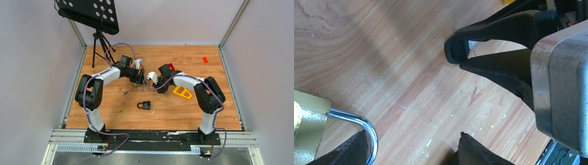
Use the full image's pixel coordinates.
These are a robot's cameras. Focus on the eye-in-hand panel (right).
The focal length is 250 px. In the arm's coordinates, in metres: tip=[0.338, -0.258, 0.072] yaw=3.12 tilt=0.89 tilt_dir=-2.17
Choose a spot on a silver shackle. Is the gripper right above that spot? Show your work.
Silver shackle: at (365, 123)
Going straight down, the gripper lands at: (369, 117)
Offset right in the image ≈ -0.008 m
Offset up in the image ≈ -0.002 m
Image right, in the arm's axes = (cos(yaw), sin(yaw)) = (cos(3.12), sin(3.12)) = (-1.000, 0.022)
Image up, in the arm's axes = (-sin(yaw), cos(yaw)) = (-0.022, -1.000)
Move = offset right * image right + offset up * image up = -0.008 * (-1.000, 0.022) + (-0.002) * (-0.022, -1.000) = (0.008, 0.002) m
New position = tip + move = (0.338, -0.258) + (0.008, 0.002) = (0.346, -0.256) m
Distance to move = sqrt(0.008^2 + 0.002^2) = 0.008 m
Lined up (within 0.02 m)? 0.008 < 0.02, so yes
